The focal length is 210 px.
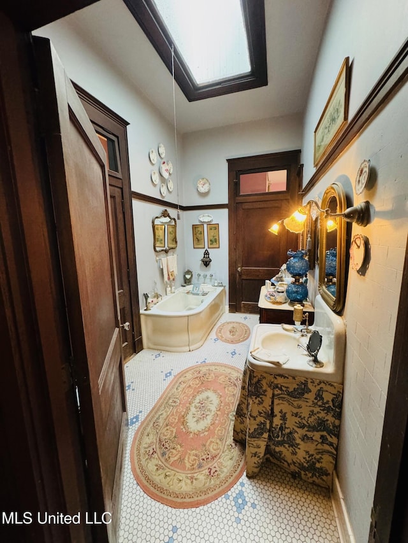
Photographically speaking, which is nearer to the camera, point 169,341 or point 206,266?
point 169,341

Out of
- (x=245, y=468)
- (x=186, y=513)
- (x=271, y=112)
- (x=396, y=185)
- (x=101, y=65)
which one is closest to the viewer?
(x=396, y=185)

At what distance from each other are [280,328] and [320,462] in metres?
0.80

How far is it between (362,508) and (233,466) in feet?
2.44

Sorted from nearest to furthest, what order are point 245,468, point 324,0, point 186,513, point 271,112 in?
point 186,513 → point 245,468 → point 324,0 → point 271,112

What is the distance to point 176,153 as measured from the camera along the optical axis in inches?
145

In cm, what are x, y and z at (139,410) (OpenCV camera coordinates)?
(-57, 123, 181)

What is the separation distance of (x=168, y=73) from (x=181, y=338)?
323 centimetres

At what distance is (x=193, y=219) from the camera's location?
13.3 ft

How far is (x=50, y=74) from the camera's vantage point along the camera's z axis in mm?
573

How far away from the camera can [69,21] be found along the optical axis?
174 centimetres

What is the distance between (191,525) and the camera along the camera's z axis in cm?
109

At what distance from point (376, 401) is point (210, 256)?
342 cm

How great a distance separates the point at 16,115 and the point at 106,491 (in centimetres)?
136

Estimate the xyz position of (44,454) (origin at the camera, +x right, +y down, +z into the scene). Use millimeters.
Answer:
(-486, 556, 624)

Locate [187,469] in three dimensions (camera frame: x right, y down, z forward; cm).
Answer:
(-11, 130, 135)

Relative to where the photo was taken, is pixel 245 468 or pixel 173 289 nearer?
pixel 245 468

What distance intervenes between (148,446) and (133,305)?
1501mm

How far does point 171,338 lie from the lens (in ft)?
8.96

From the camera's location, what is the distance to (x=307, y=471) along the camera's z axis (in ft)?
4.04

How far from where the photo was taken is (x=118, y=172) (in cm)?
237

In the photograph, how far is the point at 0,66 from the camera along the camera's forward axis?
0.48 meters
